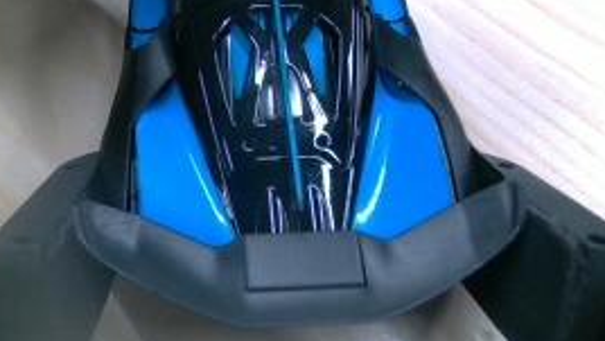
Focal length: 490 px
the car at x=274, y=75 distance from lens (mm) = 89
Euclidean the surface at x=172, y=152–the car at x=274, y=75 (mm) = 23
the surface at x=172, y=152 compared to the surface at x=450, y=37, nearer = surface at x=172, y=152
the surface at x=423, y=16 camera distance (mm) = 142
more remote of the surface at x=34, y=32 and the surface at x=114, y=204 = surface at x=34, y=32
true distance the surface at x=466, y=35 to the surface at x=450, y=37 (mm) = 5
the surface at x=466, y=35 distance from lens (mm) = 140
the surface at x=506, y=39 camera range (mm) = 140
